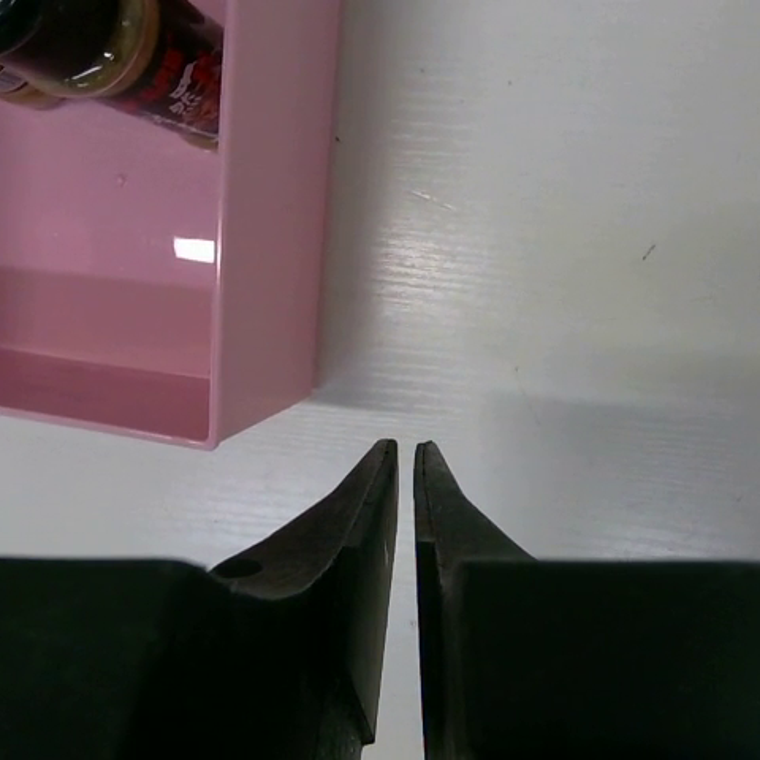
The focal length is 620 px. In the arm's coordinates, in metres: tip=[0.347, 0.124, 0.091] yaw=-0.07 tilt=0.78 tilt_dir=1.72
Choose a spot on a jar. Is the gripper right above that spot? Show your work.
Jar: at (81, 41)
Going straight down, the gripper lands at: (459, 404)
Error right in the image ~ -0.068 m
Error up in the image ~ 0.092 m
Image right, in the arm's axes = (cos(yaw), sin(yaw)) = (cos(-0.07), sin(-0.07)) = (0.998, -0.070)
Image up, in the arm's axes = (-sin(yaw), cos(yaw)) = (0.070, 0.998)
Move = error right * image right + error up * image up = -0.068 * (0.998, -0.070) + 0.092 * (0.070, 0.998) = (-0.061, 0.097) m
New position = tip + move = (0.347, 0.124) + (-0.061, 0.097) = (0.286, 0.221) m
Length of the move = sqrt((-0.061)**2 + 0.097**2) = 0.115 m
Lined up (within 0.02 m)? 0.115 >= 0.02, so no
